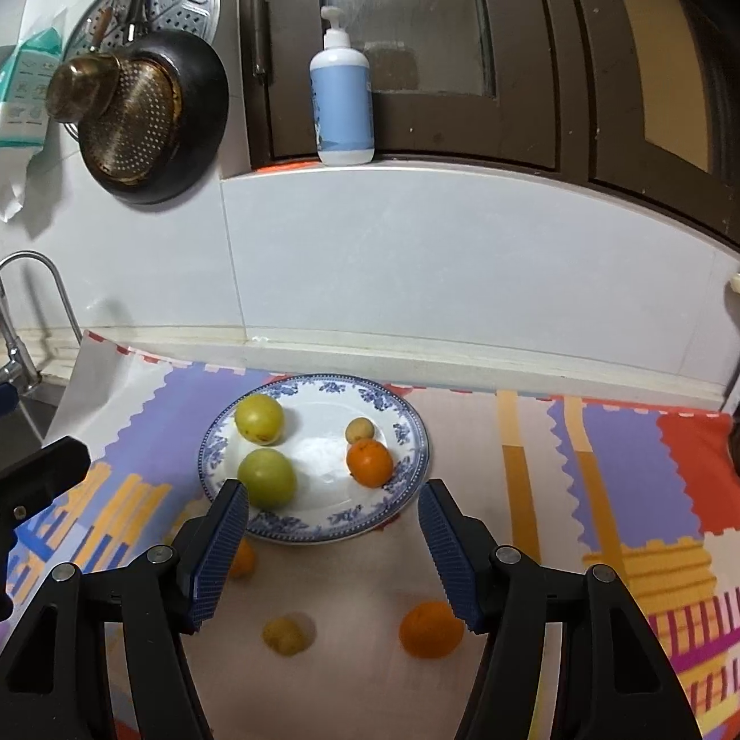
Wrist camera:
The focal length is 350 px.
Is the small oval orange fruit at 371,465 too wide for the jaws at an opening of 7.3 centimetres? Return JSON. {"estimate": false}
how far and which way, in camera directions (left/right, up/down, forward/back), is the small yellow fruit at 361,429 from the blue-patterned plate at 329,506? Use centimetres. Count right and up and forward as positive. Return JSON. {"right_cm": 2.9, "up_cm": 5.9, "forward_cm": 4.8}
